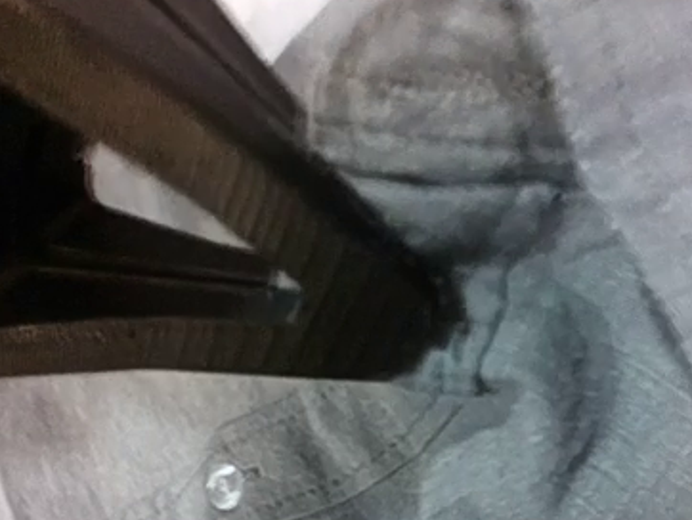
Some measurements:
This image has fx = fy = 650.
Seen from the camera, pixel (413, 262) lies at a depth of 8 centimeters.
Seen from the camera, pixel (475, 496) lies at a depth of 12 centimeters.
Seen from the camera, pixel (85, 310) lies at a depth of 8 centimeters.
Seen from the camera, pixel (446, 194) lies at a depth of 7 centimeters.
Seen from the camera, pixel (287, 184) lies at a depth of 7 centimeters.
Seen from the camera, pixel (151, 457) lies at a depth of 17 centimeters.
